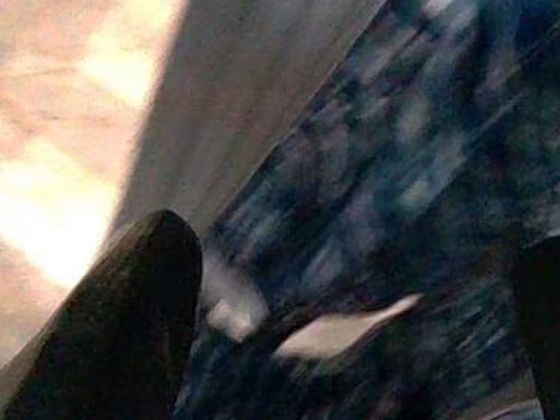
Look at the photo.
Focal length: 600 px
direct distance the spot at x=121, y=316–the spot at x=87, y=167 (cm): 82.3
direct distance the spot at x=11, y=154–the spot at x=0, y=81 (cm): 11.9
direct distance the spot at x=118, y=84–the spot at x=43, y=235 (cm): 27.4
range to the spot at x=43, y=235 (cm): 78.4
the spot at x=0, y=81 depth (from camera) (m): 0.875
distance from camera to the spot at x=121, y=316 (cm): 7.0
